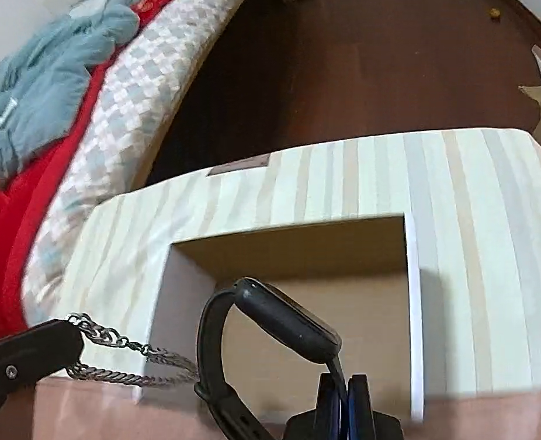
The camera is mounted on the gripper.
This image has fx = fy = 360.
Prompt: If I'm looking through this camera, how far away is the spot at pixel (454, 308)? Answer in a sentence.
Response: The depth is 0.216 m.

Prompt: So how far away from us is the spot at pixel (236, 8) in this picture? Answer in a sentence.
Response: I'd estimate 1.071 m.

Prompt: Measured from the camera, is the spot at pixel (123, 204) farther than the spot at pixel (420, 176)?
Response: yes

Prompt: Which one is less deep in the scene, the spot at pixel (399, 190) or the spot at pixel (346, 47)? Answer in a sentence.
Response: The spot at pixel (399, 190) is closer to the camera.

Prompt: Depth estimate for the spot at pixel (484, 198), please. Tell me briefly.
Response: Somewhere near 0.250 m.

